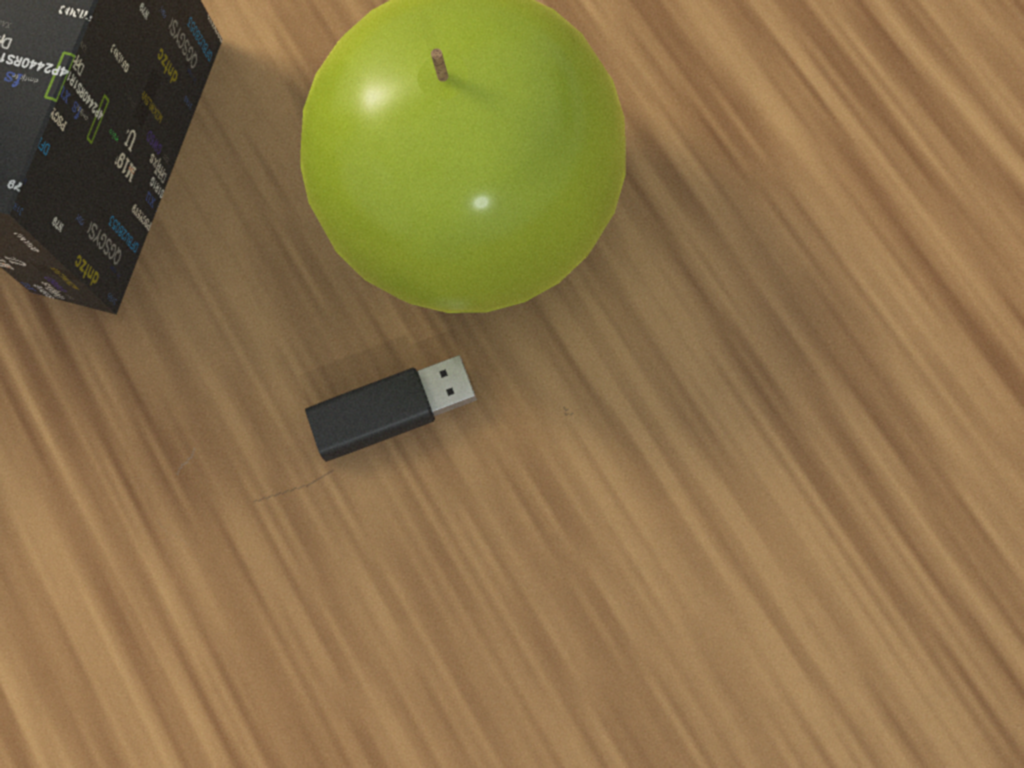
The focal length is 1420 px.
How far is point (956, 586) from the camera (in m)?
0.349
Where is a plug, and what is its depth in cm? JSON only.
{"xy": [388, 407], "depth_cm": 36.6}
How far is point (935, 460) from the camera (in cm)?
35.8
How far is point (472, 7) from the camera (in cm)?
32.8
